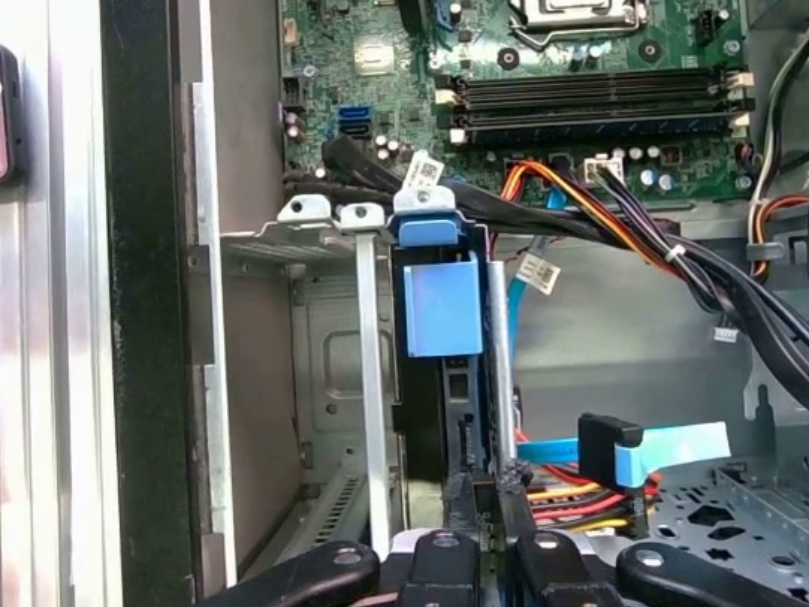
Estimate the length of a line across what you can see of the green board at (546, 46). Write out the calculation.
True size ≈ 24.4 cm
Endpoints: (283, 46), (742, 46)
Size in pixels = 742 - 283 = 459 px
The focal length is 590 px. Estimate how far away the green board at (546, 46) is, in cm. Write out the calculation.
Distance from the camera = focal length * true size / size in pixels = 590 * 24.4 / 459 = 31.4 cm
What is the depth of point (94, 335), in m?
0.328
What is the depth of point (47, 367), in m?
0.327
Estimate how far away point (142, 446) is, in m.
0.151
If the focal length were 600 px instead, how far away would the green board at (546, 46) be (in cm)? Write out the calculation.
Distance from the camera = focal length * true size / size in pixels = 600 * 24.4 / 459 = 31.9 cm
